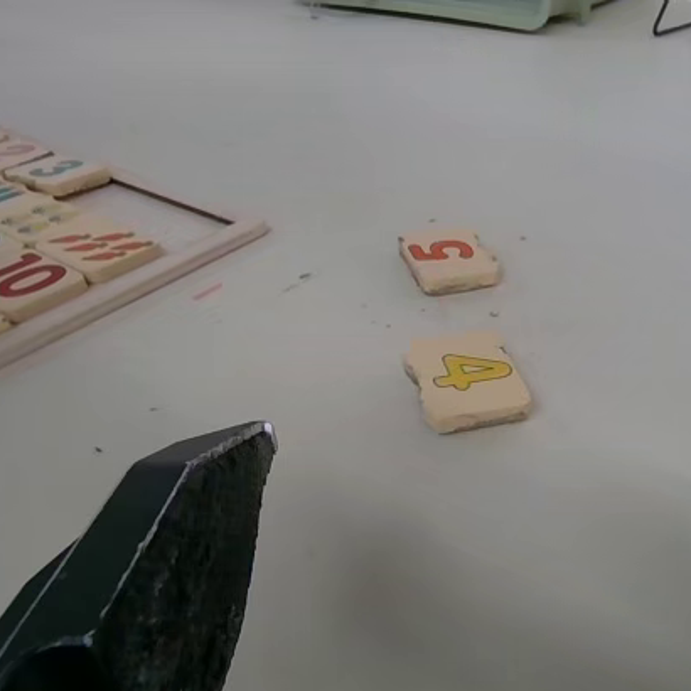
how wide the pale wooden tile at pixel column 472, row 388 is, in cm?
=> ~2.6 centimetres
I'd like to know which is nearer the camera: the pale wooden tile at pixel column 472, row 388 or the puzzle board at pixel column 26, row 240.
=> the pale wooden tile
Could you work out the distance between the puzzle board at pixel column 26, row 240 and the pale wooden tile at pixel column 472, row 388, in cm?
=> ~17.2 centimetres
